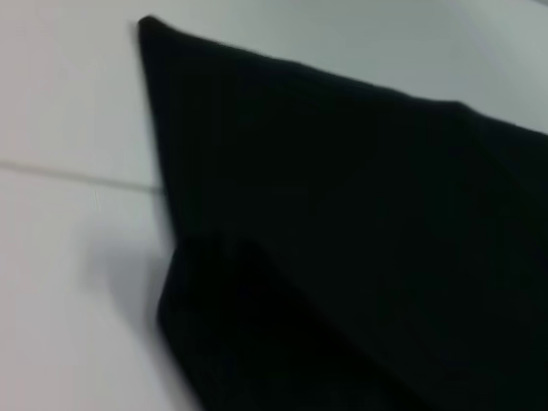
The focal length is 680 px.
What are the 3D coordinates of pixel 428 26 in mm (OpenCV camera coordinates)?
(167, -195, 738)

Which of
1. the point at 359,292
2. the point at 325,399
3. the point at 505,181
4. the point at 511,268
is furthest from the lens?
the point at 505,181

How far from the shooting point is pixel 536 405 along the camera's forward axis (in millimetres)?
341

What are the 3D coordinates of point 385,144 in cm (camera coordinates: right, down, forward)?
(8.0, -4.4, 48.5)

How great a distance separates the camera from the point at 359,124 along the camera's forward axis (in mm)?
492

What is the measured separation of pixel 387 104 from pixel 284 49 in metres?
0.093

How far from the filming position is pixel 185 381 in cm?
27.0

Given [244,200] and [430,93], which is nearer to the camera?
[244,200]

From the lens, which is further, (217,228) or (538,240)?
(538,240)

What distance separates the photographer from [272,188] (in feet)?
1.269

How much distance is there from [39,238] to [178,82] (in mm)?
168

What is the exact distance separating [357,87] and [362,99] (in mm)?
18

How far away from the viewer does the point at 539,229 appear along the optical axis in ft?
1.601

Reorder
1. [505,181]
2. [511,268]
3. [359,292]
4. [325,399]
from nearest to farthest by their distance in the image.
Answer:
[325,399], [359,292], [511,268], [505,181]

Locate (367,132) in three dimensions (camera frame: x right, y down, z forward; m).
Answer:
(0.068, -0.053, 0.489)

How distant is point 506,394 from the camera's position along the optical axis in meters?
0.337

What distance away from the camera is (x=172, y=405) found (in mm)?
259

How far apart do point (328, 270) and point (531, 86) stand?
484mm

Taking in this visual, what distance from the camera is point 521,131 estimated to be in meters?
0.618

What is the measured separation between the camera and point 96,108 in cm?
37.6

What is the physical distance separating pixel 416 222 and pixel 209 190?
14.1cm

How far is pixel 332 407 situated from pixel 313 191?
0.489 ft

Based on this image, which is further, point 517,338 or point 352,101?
point 352,101
